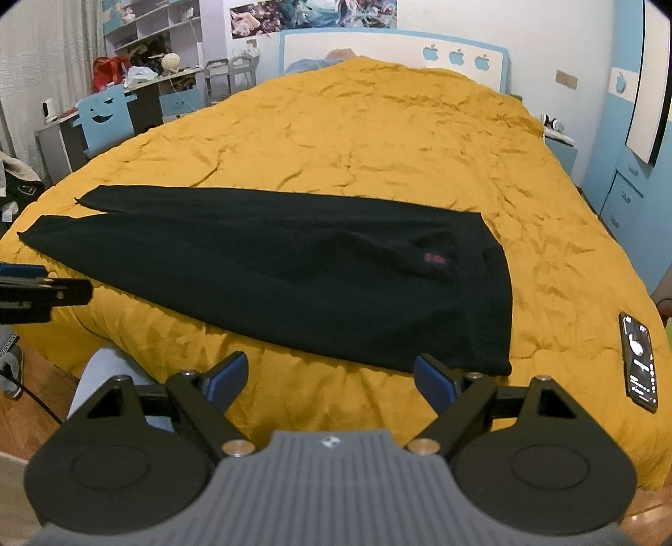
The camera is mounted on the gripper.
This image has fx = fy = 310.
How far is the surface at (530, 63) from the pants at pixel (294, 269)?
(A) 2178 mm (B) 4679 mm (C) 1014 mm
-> A
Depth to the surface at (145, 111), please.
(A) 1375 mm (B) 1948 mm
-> B
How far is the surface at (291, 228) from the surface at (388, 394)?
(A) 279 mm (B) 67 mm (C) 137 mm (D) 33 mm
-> A
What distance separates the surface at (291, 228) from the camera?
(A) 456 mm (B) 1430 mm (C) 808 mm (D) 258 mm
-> A
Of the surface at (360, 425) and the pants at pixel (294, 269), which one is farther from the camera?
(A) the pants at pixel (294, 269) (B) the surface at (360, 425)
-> A
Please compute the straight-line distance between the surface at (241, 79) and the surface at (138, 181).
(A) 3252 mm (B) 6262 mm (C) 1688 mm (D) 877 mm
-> C
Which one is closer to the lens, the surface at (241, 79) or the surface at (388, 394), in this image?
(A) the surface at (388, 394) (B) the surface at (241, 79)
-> A
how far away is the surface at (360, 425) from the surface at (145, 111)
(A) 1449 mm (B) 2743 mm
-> B
